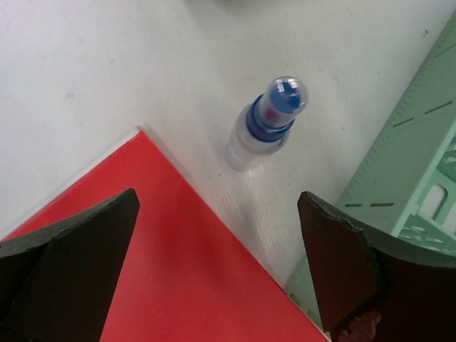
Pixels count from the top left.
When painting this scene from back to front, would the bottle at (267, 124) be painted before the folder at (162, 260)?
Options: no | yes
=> no
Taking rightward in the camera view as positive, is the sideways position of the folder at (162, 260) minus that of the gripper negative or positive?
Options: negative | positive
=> negative
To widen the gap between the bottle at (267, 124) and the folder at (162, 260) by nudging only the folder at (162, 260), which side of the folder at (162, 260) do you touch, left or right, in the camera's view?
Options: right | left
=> right
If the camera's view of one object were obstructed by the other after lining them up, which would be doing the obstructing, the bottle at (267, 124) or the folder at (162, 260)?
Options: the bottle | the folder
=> the bottle
